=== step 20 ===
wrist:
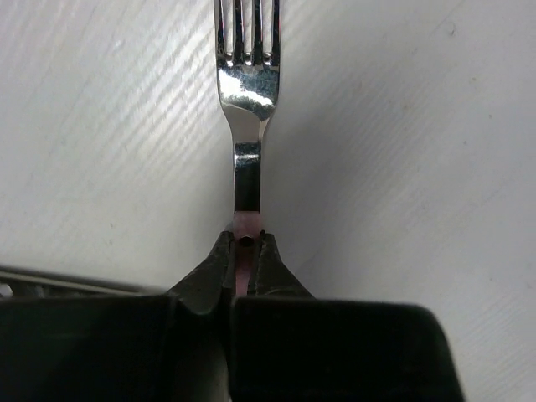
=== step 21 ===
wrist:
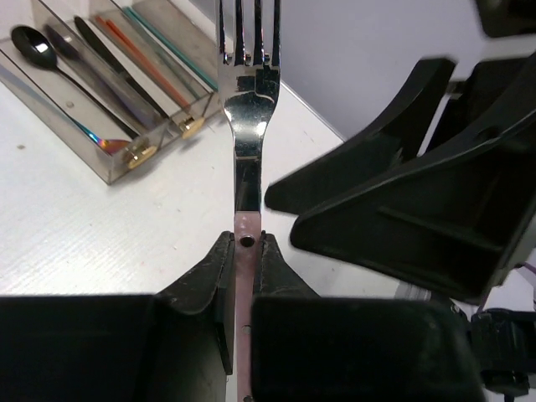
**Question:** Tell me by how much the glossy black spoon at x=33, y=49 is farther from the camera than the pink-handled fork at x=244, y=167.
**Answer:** 10.2 inches.

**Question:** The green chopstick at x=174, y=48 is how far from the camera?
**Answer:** 20.1 inches.

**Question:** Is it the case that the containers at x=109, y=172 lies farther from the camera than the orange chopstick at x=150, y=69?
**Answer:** No.

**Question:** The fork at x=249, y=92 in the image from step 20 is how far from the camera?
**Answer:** 4.8 inches.

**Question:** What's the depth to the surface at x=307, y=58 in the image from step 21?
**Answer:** 23.5 inches.

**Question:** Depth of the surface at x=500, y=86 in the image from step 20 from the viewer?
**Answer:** 5.1 inches.

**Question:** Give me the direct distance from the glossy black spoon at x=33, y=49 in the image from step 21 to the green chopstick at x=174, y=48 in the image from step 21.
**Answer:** 7.6 inches.

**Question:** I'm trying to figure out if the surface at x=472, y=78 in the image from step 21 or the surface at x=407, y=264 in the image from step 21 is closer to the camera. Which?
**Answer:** The surface at x=407, y=264 in the image from step 21.

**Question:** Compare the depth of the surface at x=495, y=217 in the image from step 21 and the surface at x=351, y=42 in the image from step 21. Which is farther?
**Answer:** The surface at x=351, y=42 in the image from step 21.

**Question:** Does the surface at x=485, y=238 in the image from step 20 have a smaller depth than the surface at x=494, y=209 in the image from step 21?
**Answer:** No.

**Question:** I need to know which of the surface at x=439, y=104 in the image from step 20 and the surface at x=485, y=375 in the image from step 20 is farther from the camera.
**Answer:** The surface at x=485, y=375 in the image from step 20.

